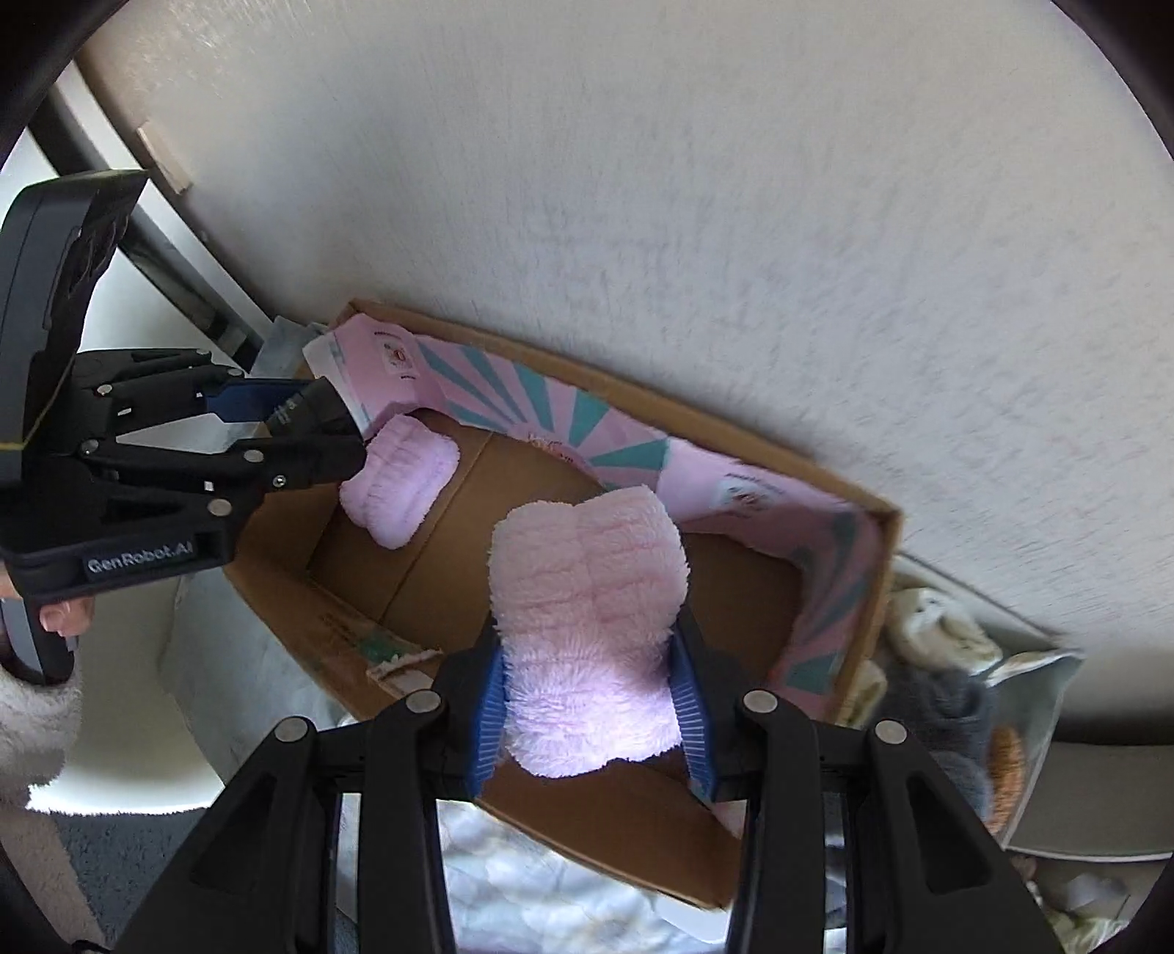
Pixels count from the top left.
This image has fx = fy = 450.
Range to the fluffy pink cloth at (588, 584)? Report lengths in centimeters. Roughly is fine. approx. 11 centimeters
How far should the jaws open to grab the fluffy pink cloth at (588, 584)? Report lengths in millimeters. approx. 41 millimeters
